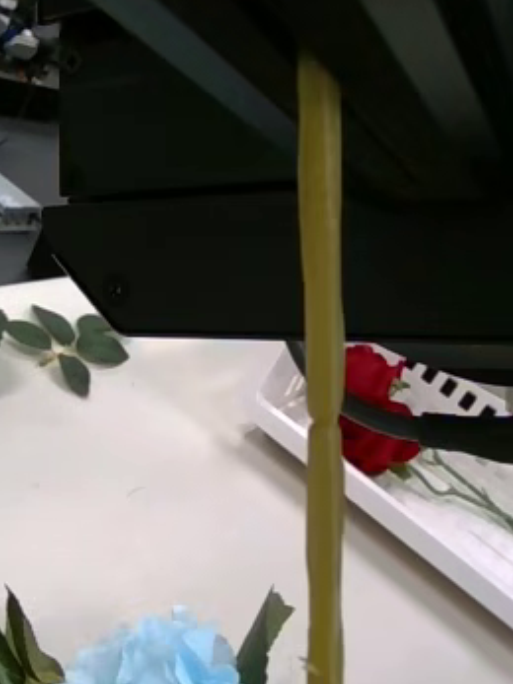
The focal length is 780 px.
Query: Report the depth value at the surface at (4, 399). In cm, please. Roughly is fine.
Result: 55 cm
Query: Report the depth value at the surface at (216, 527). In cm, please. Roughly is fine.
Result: 55 cm
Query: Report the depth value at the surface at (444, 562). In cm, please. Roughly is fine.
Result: 61 cm
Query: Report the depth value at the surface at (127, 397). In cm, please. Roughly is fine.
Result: 64 cm
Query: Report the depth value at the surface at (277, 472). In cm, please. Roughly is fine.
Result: 66 cm
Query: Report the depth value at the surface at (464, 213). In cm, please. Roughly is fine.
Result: 8 cm
